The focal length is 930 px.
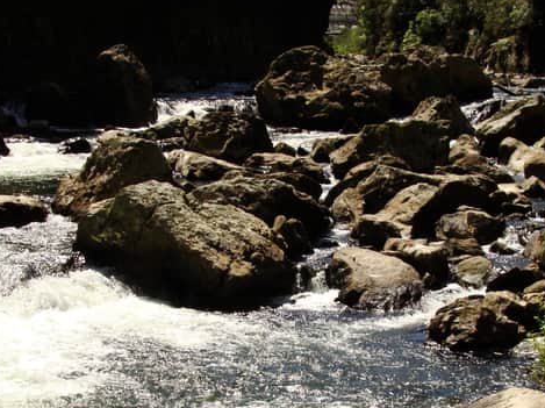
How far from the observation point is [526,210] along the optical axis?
20.2m

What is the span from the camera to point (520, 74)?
182 feet

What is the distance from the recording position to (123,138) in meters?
19.0

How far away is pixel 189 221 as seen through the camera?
15.3m

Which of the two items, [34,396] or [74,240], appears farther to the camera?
[74,240]

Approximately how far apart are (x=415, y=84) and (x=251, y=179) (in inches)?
688

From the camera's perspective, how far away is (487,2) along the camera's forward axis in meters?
62.8

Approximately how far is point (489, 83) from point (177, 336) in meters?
27.4

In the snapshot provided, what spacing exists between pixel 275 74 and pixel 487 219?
1848 centimetres

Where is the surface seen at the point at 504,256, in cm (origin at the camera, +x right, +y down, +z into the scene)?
(431, 97, 1722)

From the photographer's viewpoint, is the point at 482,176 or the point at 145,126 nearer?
the point at 482,176

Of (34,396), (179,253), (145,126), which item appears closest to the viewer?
(34,396)

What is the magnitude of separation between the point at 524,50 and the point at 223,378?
159ft

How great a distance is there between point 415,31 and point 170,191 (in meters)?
54.1

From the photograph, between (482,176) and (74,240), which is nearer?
(74,240)

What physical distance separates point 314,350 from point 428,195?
683cm

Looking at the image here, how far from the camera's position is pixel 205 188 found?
18.5m

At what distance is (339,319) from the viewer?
47.2 ft

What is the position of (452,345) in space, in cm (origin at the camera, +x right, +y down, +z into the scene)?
(250, 197, 1285)

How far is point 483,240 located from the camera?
17.9 metres

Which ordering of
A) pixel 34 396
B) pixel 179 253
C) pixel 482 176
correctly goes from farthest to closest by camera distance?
pixel 482 176, pixel 179 253, pixel 34 396

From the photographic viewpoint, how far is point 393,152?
23393 mm

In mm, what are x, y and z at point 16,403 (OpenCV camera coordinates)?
(-3003, 2351, 10938)
